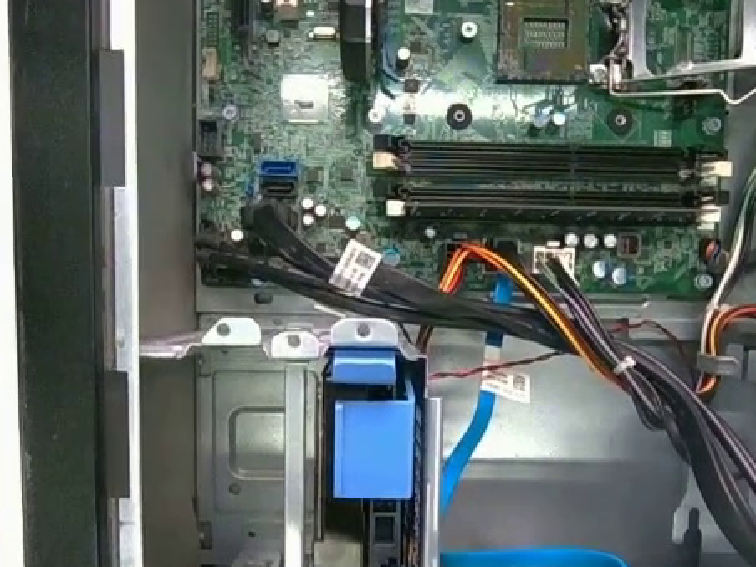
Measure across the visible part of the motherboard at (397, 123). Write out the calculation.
Physical size: about 24.4 cm
Endpoints: (196, 123), (723, 123)
Apparent size = 723 - 196 = 527 px
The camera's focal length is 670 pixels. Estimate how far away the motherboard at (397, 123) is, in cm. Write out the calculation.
Distance = focal length * physical size / apparent size = 670 * 24.4 / 527 = 31.0 cm
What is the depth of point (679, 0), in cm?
30.3
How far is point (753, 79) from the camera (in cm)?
28.9
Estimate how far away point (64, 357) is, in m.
0.157
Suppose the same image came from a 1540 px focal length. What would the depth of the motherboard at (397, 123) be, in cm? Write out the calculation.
Distance = focal length * physical size / apparent size = 1540 * 24.4 / 527 = 71.3 cm
